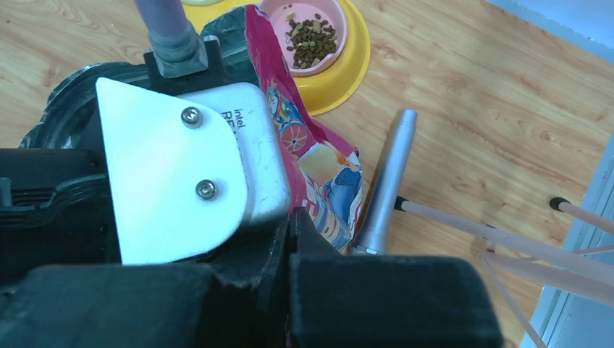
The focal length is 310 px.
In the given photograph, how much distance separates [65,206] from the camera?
0.117 metres

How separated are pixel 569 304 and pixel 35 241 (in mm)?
647

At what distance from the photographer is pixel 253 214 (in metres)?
0.085

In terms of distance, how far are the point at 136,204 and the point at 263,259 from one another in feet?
0.117

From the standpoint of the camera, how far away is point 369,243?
0.399m

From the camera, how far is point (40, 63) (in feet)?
1.490

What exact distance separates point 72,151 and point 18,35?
50.5cm

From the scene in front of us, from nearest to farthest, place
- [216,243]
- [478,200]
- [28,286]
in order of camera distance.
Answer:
[28,286]
[216,243]
[478,200]

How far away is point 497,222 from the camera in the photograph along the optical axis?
0.447 meters

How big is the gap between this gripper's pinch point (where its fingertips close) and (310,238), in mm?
51

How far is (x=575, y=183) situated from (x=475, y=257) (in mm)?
188

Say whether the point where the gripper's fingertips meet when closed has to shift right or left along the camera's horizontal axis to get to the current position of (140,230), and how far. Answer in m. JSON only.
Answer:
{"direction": "left", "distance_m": 0.035}

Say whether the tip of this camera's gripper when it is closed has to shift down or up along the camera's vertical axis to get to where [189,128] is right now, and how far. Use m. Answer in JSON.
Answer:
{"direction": "up", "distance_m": 0.029}

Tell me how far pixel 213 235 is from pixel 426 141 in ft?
1.418

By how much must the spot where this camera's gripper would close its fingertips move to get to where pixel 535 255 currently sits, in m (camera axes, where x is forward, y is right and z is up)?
(0.108, 0.200, -0.052)

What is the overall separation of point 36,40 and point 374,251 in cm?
57.3

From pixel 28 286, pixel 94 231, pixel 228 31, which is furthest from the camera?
pixel 228 31

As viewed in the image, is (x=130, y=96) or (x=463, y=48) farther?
(x=463, y=48)

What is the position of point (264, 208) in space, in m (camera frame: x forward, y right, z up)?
(0.085, -0.011, -0.010)

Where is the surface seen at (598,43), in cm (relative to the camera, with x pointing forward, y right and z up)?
(48.7, 46.5, 20.3)

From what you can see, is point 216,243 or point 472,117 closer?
point 216,243

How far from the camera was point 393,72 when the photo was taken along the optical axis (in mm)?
464

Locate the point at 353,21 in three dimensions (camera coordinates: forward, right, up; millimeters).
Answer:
(431, 70, 210)

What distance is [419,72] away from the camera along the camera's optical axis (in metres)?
0.465

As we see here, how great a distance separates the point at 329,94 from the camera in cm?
43.9

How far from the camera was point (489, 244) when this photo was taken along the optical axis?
17.45 inches

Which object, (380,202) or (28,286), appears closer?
(28,286)
